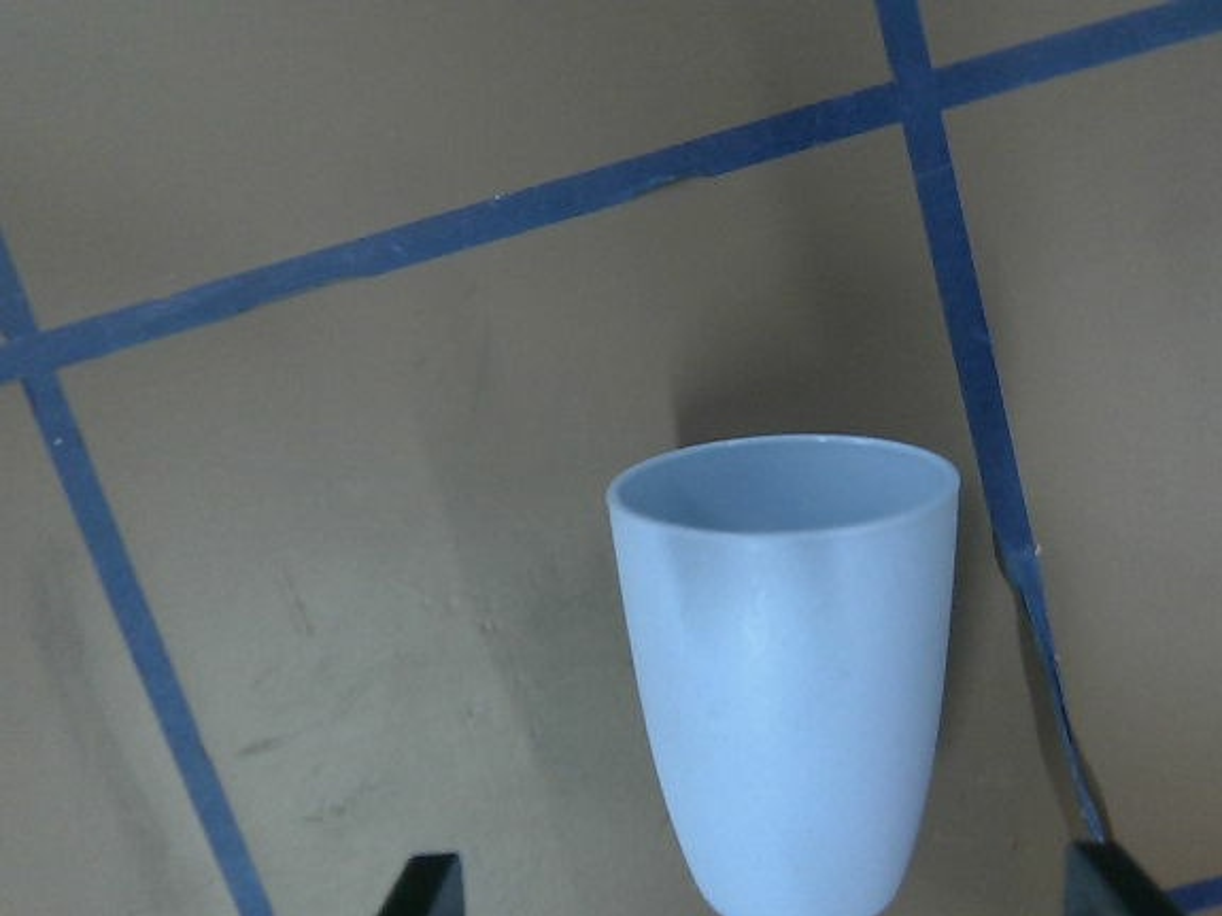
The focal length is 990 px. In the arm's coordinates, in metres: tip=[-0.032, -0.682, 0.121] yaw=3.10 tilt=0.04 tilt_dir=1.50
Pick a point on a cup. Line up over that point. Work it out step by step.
Cup: pixel (787, 562)
Spot straight below the gripper: (740, 738)
Gap right in the picture ≈ 0.009 m
Gap up in the picture ≈ 0.040 m
Picture right, in the arm's axes = (cos(yaw), sin(yaw)) = (cos(3.10), sin(3.10)) = (-0.999, 0.042)
Picture up, in the arm's axes = (-sin(yaw), cos(yaw)) = (-0.042, -0.999)
Move = gap right · picture right + gap up · picture up = 0.009 · (-0.999, 0.042) + 0.040 · (-0.042, -0.999) = (-0.011, -0.040) m
New position = tip + move = (-0.032, -0.682) + (-0.011, -0.040) = (-0.043, -0.722) m
Distance to move = √((-0.011)² + (-0.040)²) = 0.041 m
Lined up before the move (within 0.02 m)? 0.041 ≥ 0.02, so no
